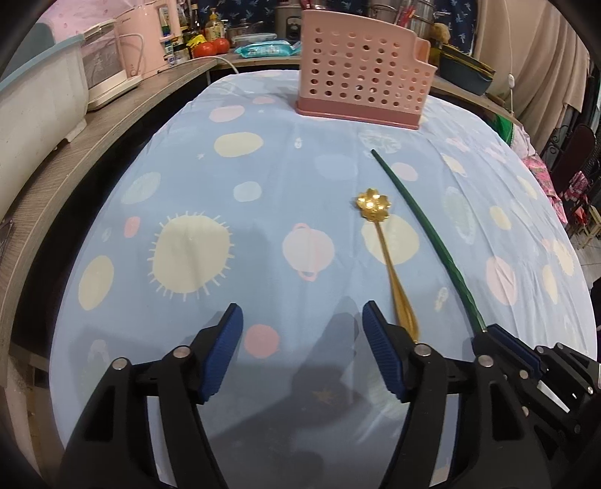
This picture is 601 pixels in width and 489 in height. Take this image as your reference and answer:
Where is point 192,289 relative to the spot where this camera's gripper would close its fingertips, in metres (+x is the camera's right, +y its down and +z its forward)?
(-0.068, -0.006, 0.001)

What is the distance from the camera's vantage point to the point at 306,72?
224 mm

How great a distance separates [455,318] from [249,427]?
144mm

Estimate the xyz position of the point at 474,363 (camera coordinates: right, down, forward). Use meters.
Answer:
(0.068, 0.046, 0.062)

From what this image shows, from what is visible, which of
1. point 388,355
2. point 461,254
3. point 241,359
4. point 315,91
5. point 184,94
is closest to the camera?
point 388,355

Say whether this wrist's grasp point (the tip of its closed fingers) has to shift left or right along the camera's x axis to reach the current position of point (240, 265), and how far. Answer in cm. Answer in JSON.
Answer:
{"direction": "left", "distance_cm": 3.9}

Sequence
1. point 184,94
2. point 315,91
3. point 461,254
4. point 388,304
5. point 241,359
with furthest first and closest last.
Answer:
point 184,94, point 315,91, point 461,254, point 388,304, point 241,359

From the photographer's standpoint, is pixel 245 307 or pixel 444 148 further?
pixel 444 148

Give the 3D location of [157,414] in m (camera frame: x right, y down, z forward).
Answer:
(-0.082, 0.097, 0.085)

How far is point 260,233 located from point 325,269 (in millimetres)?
51

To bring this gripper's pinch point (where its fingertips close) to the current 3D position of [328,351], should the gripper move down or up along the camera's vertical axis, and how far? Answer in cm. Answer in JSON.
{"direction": "down", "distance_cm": 2.4}

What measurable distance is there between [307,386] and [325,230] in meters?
0.103

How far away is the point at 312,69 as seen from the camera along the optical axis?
220 mm

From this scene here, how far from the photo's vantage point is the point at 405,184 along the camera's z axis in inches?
7.79

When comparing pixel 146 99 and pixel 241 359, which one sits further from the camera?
pixel 146 99

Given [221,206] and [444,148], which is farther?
[444,148]

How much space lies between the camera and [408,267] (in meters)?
0.149

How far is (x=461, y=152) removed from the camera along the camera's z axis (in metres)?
0.256

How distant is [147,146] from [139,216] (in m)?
0.138

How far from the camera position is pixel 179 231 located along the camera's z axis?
156mm

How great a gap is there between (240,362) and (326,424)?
57 mm

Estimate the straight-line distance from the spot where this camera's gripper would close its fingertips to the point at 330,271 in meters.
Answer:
0.029

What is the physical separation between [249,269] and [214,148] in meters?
0.152

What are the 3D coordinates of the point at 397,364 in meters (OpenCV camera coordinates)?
(0.035, 0.044, 0.071)

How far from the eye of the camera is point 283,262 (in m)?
0.147

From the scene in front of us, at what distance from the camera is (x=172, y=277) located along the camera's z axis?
13.5 cm

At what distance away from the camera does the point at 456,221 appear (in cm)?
17.6
